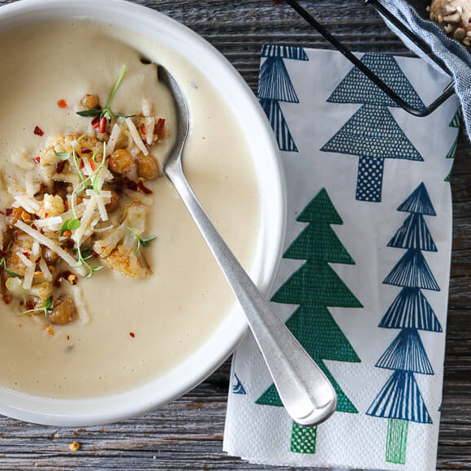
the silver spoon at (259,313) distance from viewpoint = 40.8 centimetres.
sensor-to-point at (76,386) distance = 44.2 centimetres.
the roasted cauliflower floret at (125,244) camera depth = 43.1 centimetres.
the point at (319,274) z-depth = 46.7 centimetres.
